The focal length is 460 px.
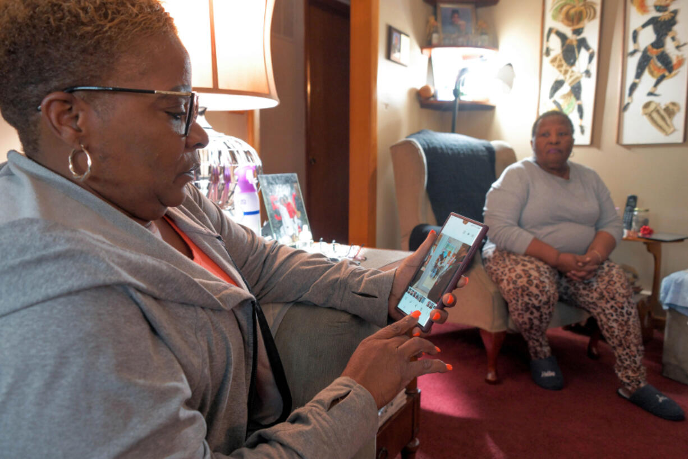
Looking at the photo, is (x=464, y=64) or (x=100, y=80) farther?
(x=464, y=64)

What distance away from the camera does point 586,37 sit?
110 inches

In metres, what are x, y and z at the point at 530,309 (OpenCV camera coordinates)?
(0.77, 0.33, 1.90)

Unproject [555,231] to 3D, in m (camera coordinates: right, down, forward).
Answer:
(0.92, 0.01, 2.01)

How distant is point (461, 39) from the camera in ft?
9.92

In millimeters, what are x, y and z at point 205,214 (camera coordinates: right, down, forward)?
(-269, -29, 902)

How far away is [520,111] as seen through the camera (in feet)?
10.2

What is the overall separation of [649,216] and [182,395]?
2982 mm

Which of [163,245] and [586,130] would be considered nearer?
[163,245]

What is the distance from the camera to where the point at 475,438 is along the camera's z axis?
1.59m

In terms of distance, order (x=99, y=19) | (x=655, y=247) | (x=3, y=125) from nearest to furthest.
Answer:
(x=99, y=19) → (x=3, y=125) → (x=655, y=247)

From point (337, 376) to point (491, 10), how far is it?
3.10 metres

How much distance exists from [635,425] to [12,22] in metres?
2.05

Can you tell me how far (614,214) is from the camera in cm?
209

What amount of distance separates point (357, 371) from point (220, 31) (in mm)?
789

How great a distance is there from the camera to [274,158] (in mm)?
3037

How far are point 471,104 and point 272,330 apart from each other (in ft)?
8.81

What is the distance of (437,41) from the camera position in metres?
2.99

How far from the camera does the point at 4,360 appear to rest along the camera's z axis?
39 centimetres

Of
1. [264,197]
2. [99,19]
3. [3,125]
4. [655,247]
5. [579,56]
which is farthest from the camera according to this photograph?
[579,56]

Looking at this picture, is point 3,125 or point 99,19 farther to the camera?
point 3,125

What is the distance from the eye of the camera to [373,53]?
96.5 inches

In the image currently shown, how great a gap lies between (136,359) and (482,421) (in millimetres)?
1552
